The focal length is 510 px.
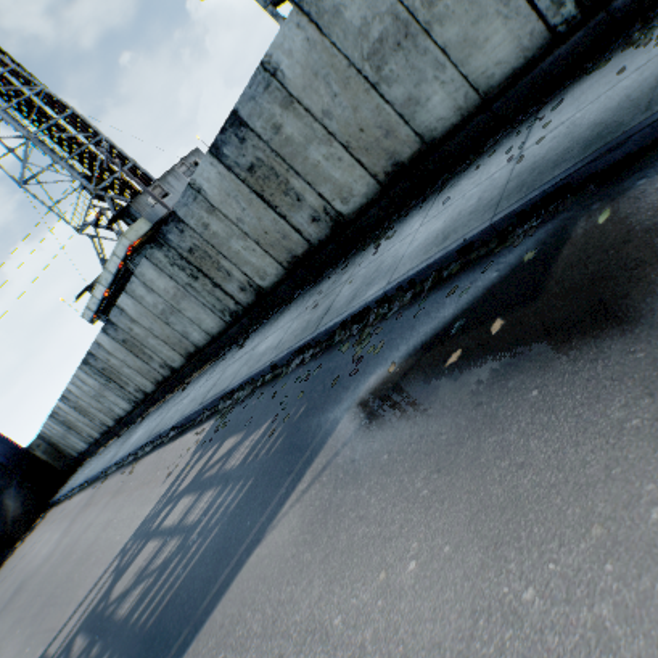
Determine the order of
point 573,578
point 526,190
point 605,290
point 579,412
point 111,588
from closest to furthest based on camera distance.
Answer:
point 573,578 → point 579,412 → point 605,290 → point 526,190 → point 111,588

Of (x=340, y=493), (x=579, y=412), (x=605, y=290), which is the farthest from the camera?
(x=340, y=493)

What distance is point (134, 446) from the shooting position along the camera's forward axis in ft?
58.8

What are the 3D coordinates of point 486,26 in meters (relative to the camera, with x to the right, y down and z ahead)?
(2.10, -4.01, 6.71)

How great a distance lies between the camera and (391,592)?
9.72 feet

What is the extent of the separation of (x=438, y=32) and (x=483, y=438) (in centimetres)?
613

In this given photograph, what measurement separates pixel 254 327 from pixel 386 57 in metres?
8.24

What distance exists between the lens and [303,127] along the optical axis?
9.16m

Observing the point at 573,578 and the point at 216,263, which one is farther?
the point at 216,263

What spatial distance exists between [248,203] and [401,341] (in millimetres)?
6705

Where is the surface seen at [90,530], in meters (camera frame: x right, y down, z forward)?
(-6.17, 5.26, 13.94)

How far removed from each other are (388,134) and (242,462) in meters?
5.66

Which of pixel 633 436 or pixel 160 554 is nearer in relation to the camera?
pixel 633 436

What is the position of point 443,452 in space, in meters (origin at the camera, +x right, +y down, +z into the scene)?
(0.80, 0.86, 3.51)

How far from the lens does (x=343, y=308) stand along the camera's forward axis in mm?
7887

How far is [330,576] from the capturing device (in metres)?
3.58

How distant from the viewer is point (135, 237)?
3078cm

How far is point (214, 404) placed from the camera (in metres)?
11.9

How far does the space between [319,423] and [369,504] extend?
208 cm

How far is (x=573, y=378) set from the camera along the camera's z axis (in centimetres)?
295

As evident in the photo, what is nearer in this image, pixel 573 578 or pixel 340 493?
pixel 573 578

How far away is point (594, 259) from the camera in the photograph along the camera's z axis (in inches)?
143

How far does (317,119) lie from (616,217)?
6.28m
